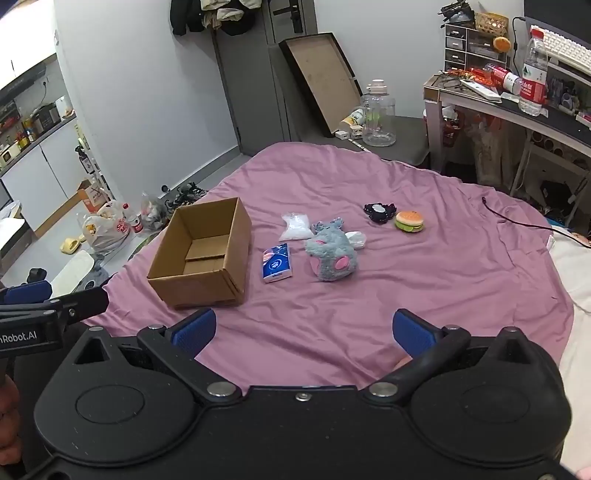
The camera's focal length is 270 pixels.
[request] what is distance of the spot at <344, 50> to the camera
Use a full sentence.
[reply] In this image, the depth of the spot at <344, 50> is roughly 100.4cm.
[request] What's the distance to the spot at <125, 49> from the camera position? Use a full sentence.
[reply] The picture puts the spot at <125, 49> at a depth of 94.3cm.
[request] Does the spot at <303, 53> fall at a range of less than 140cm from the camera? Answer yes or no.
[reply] Yes.
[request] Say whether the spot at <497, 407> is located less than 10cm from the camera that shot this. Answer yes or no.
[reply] Yes.
